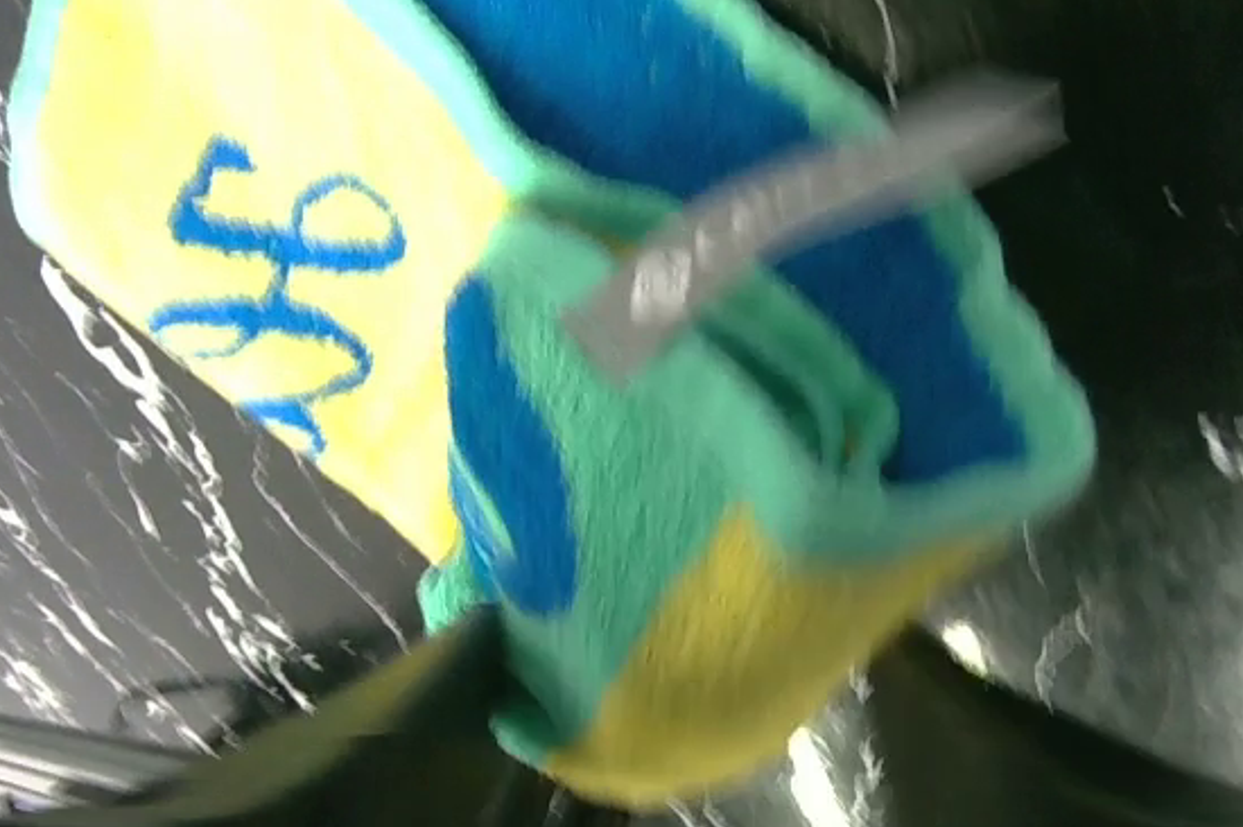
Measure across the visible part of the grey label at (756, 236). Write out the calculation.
True size ≈ 6.7 cm
Opposite edges: (574, 335), (1046, 81)
Size in pixels = √((1046 − 574)² + (335 − 81)²) = 536 px
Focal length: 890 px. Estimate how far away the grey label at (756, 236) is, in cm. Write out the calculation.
Distance = focal length × true size ÷ size in pixels = 890 × 6.7 ÷ 536 = 11.1 cm
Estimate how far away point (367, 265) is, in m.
0.17
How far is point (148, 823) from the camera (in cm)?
6.1
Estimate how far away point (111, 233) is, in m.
0.18
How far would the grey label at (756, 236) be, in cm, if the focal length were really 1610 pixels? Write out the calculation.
Distance = focal length × true size ÷ size in pixels = 1610 × 6.7 ÷ 536 = 20.1 cm
